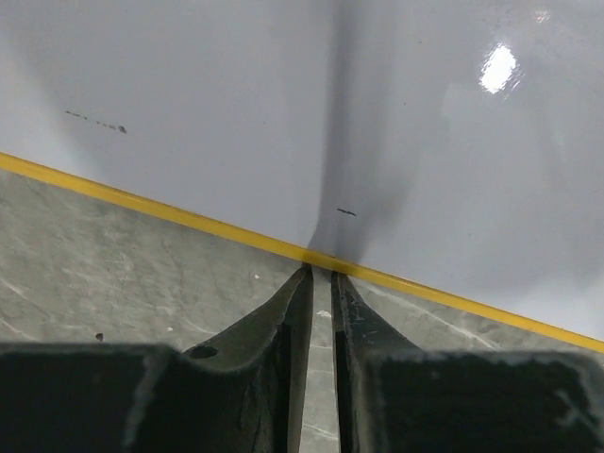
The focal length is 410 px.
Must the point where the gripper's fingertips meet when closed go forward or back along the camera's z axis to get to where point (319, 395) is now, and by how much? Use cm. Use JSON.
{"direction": "forward", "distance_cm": 7.1}

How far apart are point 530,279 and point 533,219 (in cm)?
3.0

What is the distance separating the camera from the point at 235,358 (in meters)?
0.07

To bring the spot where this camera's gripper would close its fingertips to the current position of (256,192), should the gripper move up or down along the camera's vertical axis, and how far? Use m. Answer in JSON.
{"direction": "up", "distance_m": 0.029}

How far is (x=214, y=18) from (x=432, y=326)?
135 millimetres

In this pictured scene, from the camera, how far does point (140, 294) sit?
0.17 metres

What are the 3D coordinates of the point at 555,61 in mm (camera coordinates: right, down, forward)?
(58, -38, 88)

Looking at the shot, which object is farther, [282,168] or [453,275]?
[453,275]

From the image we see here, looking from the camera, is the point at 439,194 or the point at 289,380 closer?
the point at 289,380

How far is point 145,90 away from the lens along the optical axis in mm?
107

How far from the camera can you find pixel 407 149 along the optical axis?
10.8 cm

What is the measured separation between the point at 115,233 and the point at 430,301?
118 mm

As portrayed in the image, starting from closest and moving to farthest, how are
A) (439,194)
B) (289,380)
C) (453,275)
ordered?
(289,380) < (439,194) < (453,275)

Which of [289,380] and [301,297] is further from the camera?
[301,297]

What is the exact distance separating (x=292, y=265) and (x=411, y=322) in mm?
57

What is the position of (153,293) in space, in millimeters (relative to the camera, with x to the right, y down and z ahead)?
(-60, 27, 170)

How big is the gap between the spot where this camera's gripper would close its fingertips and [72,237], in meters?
0.09

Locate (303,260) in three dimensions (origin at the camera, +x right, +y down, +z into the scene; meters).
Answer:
(0.001, 0.012, 0.145)

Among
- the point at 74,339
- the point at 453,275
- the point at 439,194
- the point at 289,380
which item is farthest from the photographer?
the point at 74,339

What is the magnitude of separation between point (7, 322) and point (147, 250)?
0.10 m

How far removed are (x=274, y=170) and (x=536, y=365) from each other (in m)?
0.10

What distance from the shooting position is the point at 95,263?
0.16 metres

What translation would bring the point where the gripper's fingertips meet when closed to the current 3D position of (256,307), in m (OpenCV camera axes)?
(-0.026, 0.014, 0.019)

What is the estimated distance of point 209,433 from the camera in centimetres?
4.7

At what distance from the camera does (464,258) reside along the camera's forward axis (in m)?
0.13

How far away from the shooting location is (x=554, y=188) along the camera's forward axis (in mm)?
110

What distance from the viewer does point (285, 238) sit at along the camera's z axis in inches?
5.45
